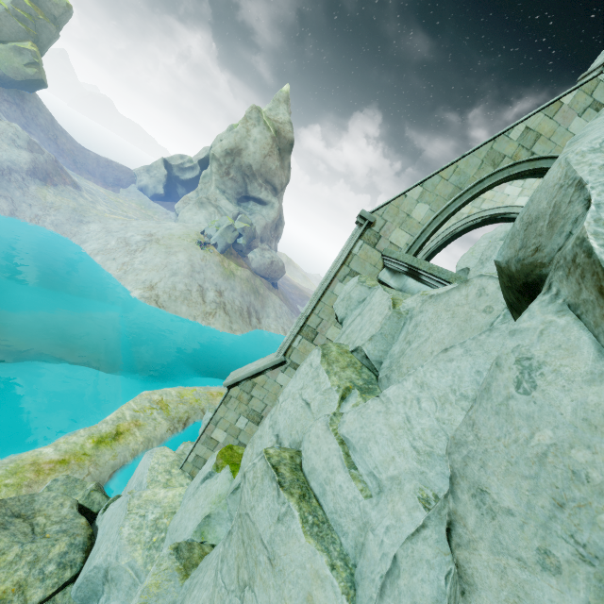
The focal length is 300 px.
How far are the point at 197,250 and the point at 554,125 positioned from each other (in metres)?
35.8

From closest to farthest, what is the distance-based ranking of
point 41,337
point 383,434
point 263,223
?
point 383,434 < point 41,337 < point 263,223

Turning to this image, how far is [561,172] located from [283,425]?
410 centimetres

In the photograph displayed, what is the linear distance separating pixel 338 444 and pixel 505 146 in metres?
8.79

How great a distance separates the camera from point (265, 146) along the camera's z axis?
48438 mm

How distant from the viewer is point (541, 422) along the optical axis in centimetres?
91

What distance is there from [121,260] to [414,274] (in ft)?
115

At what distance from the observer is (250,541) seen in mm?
2754

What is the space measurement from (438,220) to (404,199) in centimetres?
107

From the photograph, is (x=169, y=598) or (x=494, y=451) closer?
(x=494, y=451)

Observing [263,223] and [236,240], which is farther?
[263,223]

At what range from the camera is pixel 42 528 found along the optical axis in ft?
25.5

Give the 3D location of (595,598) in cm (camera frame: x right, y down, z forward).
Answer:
(74, 74, 76)

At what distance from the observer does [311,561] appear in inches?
85.0

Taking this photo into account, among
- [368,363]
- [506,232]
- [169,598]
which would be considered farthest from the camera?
[506,232]

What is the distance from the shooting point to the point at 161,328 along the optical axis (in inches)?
1201

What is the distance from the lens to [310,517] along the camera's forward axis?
2.36m

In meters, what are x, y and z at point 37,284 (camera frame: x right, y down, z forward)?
(-24.32, -1.60, 27.75)

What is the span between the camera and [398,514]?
201 cm

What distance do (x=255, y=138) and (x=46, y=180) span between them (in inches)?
1118

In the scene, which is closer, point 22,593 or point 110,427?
point 22,593

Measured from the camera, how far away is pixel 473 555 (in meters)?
1.00

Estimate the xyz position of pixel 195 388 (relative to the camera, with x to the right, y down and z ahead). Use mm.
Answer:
(-8141, 6621, 23156)
